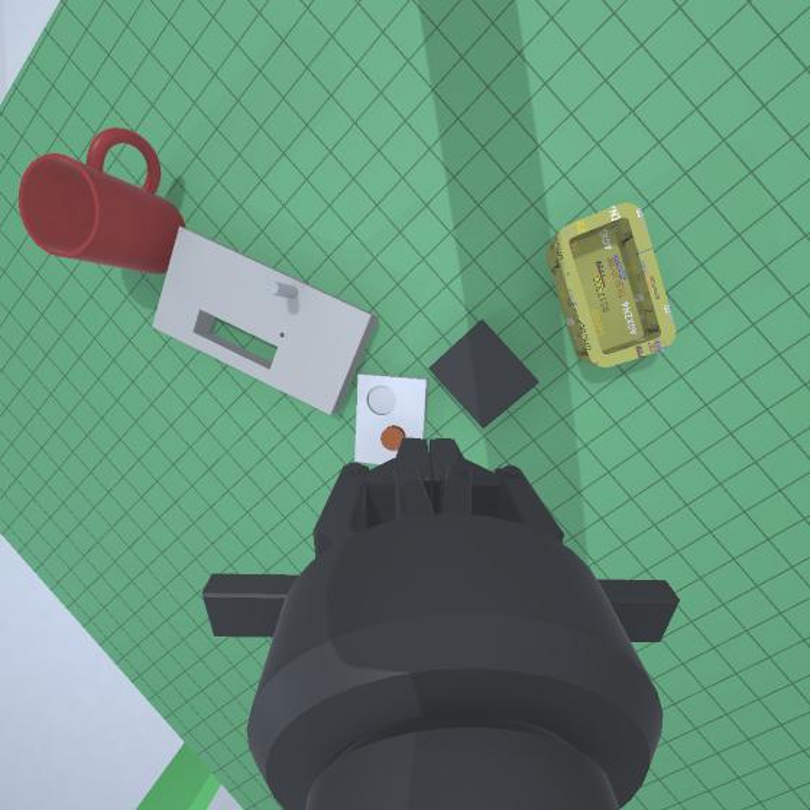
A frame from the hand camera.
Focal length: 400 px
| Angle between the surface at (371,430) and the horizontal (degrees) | 0 |
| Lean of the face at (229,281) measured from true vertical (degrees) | 90 |
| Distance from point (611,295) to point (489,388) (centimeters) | 11.2 |
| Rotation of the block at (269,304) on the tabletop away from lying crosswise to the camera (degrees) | 24 |
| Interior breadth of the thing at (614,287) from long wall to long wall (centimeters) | 3.8 |
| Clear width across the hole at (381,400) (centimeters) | 2.6 |
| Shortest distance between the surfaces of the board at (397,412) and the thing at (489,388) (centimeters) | 1.0 |
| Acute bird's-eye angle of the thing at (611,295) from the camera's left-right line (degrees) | 70 |
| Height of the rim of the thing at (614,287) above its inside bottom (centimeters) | 2.9 |
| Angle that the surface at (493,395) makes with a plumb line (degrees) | 90 |
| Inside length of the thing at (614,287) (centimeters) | 8.3 |
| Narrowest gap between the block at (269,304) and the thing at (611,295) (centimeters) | 14.1 |
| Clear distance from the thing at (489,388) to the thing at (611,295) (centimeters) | 3.6 |
